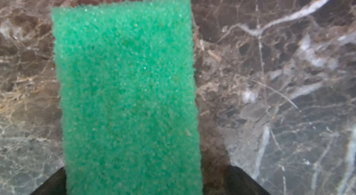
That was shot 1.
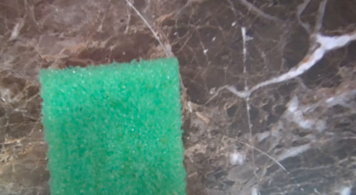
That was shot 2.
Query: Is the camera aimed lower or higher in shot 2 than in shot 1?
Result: Higher.
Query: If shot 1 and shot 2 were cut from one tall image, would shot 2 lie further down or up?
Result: Up.
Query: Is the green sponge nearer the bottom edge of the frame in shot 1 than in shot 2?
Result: No.
